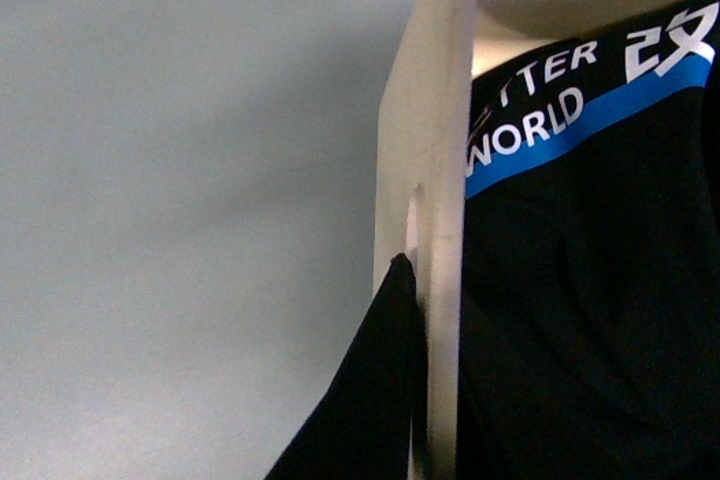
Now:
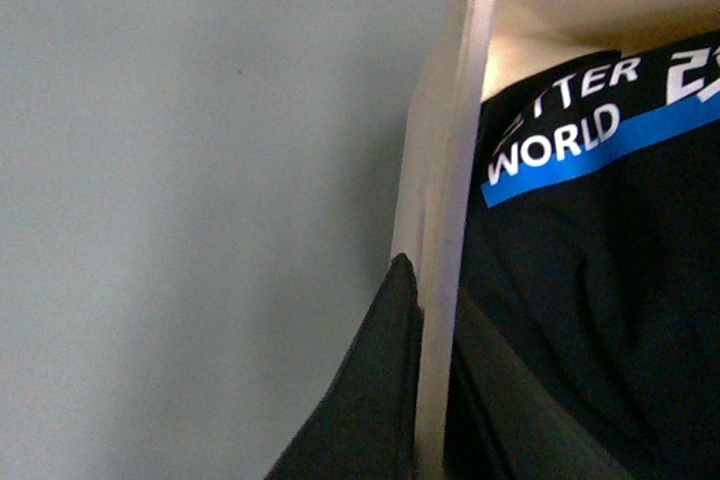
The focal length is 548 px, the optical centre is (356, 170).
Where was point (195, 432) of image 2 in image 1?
[202, 300]
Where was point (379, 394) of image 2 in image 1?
on the gripper
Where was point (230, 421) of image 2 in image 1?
[234, 289]
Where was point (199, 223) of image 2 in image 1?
[185, 111]
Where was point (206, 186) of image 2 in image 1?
[188, 75]
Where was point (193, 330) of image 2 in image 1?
[191, 211]
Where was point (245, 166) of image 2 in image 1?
[225, 52]
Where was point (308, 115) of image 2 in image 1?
out of view
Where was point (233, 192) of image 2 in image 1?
[216, 78]
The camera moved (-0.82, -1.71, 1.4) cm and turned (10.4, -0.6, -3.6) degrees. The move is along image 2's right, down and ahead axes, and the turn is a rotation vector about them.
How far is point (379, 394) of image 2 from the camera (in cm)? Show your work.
Same point in image 1: it moves with the camera, so can't triangulate
Estimated depth ≈ 6.6 cm
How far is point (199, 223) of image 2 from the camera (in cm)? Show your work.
Same point in image 1: (185, 111)
Lens distortion: small
Without the rotation = (185, 111) rotated by (-10.4, 0.6, 3.6) degrees = (193, 200)
Shift in y = 200 − 223 = -23 px
Pixels from centre = 200 − 170 = 30 px
Depth = (focal length × move down − pixels from centre × move ahead) ÷ shift = (548 × (-1.71) − 30 × 1.4) ÷ (-23) = (-937.08 − 42) ÷ (-23) = -979.08 ÷ (-23) = 42.6 cm
